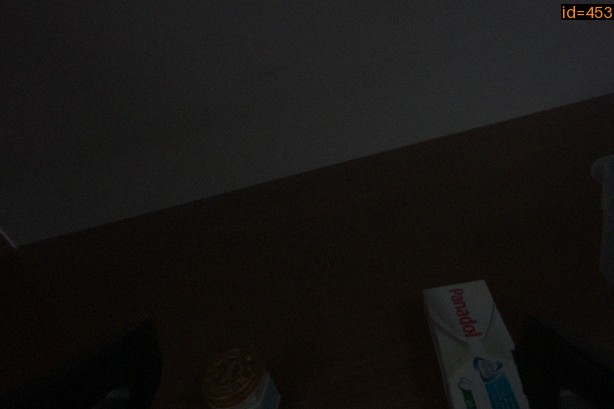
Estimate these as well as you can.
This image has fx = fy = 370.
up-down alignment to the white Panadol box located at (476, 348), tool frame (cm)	down by 11.9
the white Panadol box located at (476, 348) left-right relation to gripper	right
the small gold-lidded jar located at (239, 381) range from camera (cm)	23.4
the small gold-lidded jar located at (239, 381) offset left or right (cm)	left by 6.5
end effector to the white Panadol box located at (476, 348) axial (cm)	10.6
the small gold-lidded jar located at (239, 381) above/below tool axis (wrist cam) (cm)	down by 13.1
